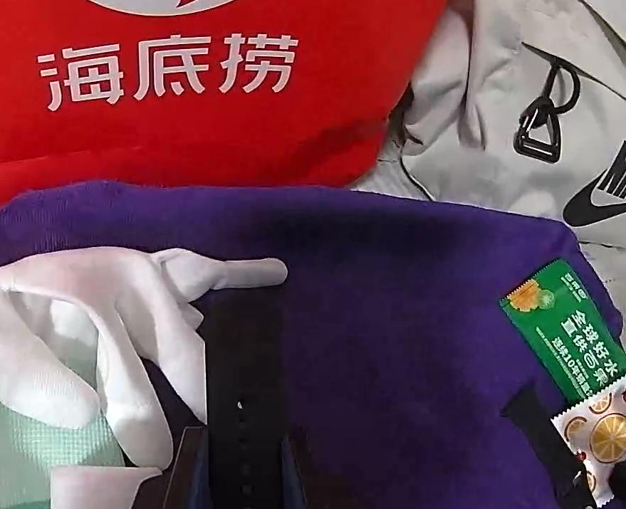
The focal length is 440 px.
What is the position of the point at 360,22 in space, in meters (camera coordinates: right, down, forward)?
(0.022, -0.093, 0.158)

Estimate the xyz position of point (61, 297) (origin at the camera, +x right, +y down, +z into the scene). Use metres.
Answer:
(-0.078, 0.011, 0.121)

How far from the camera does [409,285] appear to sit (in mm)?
228

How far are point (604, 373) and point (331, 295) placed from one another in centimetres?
17.0

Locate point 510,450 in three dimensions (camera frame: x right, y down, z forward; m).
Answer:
(0.104, 0.092, 0.190)

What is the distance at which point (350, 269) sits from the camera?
220mm

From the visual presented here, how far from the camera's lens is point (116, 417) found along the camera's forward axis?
0.127 meters

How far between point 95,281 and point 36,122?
7.2 cm

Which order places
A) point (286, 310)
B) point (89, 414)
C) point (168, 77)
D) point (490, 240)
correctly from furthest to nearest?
point (490, 240)
point (286, 310)
point (168, 77)
point (89, 414)

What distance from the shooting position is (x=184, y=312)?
16.0 centimetres

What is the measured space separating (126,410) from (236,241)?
89 mm

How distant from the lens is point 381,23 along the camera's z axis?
16.1cm

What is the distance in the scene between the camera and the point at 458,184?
10.16 inches

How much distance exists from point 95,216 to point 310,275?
10.2 centimetres

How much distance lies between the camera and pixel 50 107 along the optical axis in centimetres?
13.9

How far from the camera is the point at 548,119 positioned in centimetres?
22.7

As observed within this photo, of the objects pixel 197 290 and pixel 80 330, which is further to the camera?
pixel 197 290

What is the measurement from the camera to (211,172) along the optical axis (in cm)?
19.7

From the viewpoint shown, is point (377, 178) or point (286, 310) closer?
point (286, 310)

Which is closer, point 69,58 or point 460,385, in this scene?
point 69,58

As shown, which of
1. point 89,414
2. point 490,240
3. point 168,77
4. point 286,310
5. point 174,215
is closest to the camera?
point 89,414

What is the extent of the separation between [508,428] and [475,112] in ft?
0.565

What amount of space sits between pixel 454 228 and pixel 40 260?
20.0cm
